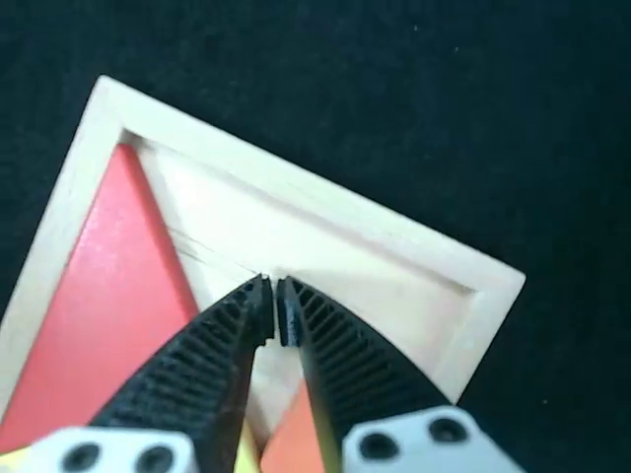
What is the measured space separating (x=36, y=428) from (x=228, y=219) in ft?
0.294

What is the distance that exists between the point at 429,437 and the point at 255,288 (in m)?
0.061

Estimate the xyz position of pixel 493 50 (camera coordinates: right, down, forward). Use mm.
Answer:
(51, -49, 125)

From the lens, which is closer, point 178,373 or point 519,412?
point 178,373

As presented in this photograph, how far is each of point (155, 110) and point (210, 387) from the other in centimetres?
7.5

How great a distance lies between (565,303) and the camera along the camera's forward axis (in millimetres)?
135

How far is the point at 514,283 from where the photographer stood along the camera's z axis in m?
0.129

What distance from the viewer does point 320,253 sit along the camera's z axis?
13.3 cm

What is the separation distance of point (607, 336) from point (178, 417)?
0.126 meters

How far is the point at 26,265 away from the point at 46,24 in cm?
7.0

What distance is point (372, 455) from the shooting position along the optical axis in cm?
7.6

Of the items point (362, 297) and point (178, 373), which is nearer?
point (178, 373)

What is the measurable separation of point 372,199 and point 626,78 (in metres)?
0.078

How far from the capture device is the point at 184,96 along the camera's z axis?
0.126 metres

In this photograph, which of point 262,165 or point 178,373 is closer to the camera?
point 178,373

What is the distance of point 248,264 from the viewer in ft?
0.442

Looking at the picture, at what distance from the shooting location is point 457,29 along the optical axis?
12.5cm

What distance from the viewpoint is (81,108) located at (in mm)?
129

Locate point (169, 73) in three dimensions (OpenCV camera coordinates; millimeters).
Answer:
(-39, -43, 125)

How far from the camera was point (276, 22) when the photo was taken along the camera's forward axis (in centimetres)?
12.3

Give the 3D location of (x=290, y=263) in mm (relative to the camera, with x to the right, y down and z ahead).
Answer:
(-6, 11, 134)
